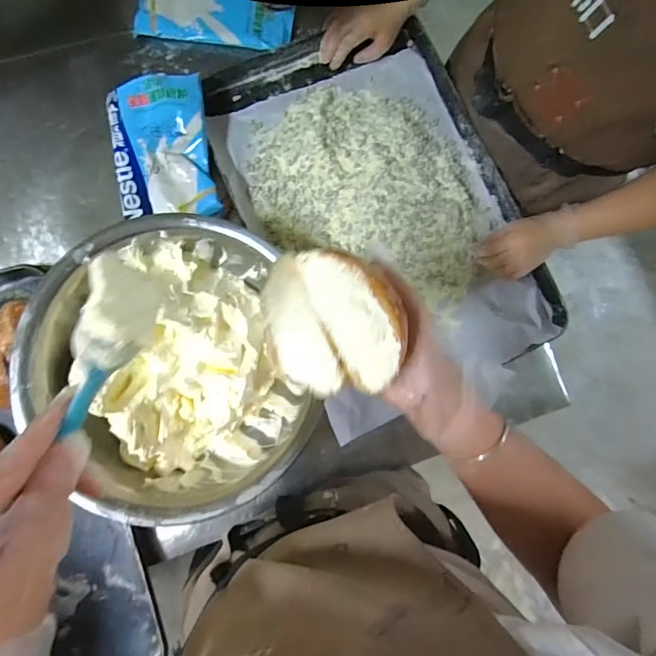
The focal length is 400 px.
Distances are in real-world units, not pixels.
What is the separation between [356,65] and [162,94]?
0.32 metres

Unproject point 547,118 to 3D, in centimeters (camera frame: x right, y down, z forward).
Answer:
(28.4, -27.1, 51.7)

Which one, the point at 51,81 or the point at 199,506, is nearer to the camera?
the point at 199,506

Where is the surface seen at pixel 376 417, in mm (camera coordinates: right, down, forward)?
(72, 133, 593)

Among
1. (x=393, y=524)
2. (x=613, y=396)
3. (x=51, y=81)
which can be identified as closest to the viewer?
(x=393, y=524)

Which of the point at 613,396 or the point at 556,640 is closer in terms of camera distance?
the point at 556,640

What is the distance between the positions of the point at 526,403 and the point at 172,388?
550 mm

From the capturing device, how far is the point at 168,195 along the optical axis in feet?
1.96

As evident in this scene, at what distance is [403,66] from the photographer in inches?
26.71

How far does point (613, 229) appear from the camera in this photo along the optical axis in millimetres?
561

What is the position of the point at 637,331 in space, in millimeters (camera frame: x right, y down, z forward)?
(1228, 13, 1589)

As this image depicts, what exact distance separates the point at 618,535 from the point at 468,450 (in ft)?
0.37

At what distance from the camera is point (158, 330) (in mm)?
537

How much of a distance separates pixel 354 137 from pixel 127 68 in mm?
382

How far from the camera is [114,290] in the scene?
224 mm

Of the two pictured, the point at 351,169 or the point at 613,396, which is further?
the point at 613,396

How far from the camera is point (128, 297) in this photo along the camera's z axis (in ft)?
0.76

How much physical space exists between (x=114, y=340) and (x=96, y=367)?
20mm

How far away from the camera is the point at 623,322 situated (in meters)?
1.59

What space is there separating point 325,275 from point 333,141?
409 mm

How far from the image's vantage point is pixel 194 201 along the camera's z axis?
1.948ft

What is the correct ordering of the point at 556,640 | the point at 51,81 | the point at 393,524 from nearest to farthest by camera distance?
the point at 556,640
the point at 393,524
the point at 51,81

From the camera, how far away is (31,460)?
222mm
